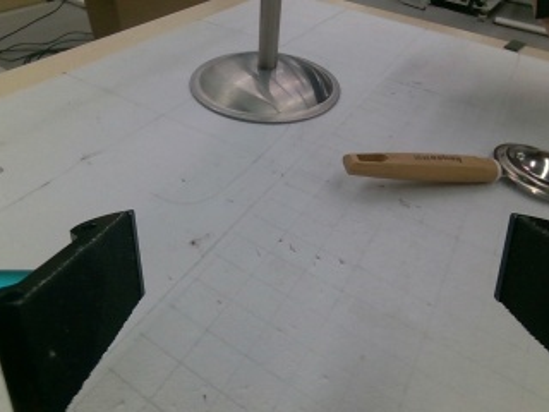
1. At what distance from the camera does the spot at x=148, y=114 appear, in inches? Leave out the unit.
12.7
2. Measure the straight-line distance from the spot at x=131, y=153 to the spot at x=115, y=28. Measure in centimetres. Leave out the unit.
170.2
